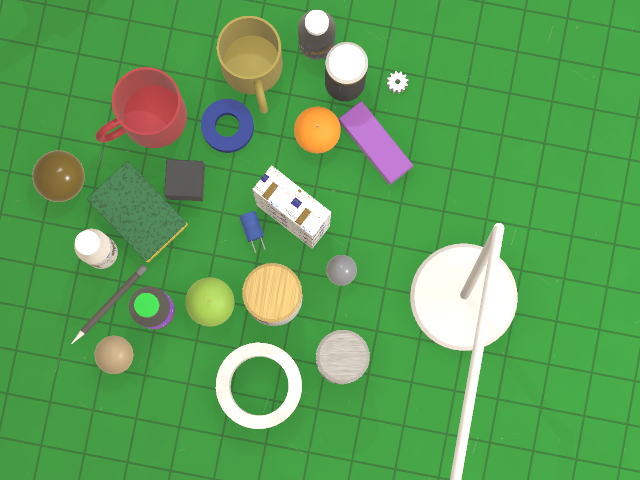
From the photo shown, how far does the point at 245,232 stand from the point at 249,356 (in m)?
0.164

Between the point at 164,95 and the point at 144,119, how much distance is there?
4.1 cm

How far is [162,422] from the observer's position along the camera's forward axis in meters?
2.184

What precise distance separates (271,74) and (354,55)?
0.118 meters

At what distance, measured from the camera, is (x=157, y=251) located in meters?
2.185

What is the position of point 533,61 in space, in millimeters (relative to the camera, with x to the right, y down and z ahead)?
(283, -236, 2231)

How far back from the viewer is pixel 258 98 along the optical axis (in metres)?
2.135

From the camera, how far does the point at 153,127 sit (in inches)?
87.24

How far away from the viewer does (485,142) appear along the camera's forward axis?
2220mm

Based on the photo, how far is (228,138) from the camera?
2200 mm

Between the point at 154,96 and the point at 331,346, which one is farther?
the point at 154,96

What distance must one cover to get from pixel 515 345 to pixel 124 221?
0.533 metres

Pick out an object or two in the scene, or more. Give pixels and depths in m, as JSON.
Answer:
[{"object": "pen", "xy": [110, 302], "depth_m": 2.189}, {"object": "bottle", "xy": [316, 34], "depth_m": 2.117}]

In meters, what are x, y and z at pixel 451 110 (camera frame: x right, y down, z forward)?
(0.173, -0.171, 2.224)

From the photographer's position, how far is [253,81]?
2136 millimetres

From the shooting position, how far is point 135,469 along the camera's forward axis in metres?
2.178

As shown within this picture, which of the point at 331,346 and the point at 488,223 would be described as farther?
the point at 488,223

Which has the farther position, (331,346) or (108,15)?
(108,15)
